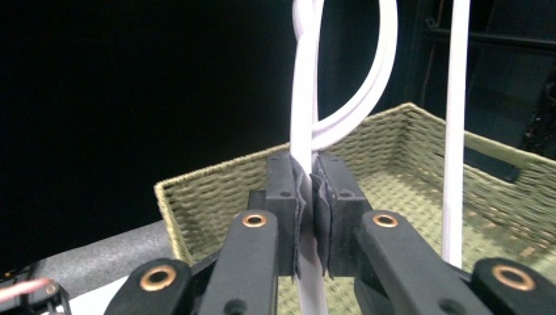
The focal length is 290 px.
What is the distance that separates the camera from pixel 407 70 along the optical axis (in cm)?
115.4

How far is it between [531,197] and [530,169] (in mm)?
33

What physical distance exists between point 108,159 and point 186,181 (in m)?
0.796

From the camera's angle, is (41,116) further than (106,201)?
No

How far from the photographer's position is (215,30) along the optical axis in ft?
2.847

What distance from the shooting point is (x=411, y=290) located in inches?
1.97

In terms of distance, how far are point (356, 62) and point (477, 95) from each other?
599 millimetres

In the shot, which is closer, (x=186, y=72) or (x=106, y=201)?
(x=186, y=72)

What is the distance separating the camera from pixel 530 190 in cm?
32.3

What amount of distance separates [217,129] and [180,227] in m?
0.729

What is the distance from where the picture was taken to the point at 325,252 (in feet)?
0.274

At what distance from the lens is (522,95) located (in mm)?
1119

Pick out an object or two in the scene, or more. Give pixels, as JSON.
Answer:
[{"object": "hanger", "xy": [304, 99]}]

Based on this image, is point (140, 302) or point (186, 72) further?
point (186, 72)

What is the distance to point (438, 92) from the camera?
3.931 ft

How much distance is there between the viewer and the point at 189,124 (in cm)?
99.6

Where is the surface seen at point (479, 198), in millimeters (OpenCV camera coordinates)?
(265, 55, 371)

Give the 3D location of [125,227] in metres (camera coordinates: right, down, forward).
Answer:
(-0.614, 0.284, 1.144)
